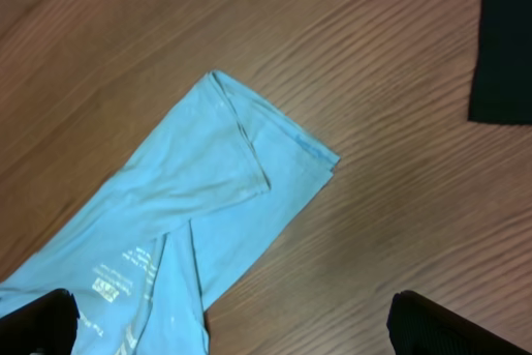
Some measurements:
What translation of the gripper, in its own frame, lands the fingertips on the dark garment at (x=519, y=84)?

right 11.1 inches; up 1.0 inches; forward 10.6 inches

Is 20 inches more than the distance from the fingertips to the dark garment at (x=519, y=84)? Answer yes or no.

yes

